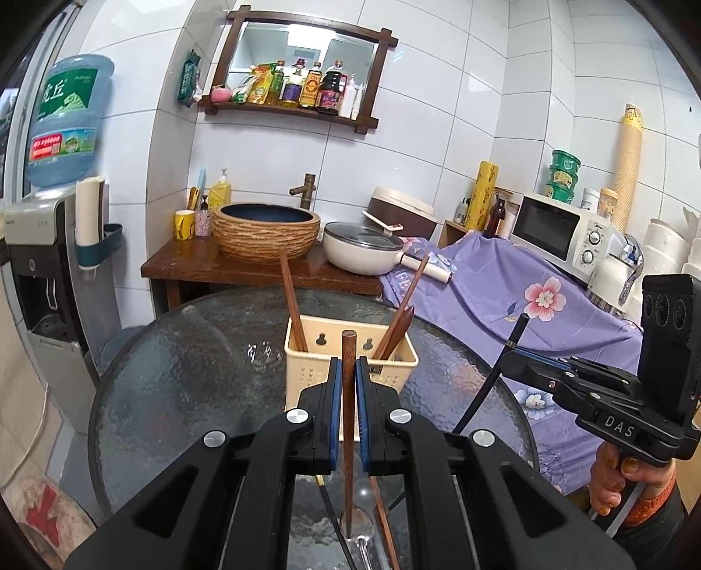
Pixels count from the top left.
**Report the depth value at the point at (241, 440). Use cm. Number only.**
7.3

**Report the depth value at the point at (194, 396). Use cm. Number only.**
33.7

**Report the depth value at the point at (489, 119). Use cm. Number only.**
110.6

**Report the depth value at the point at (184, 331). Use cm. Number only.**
45.9

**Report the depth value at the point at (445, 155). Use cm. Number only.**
117.5

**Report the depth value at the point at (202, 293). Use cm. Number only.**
81.4

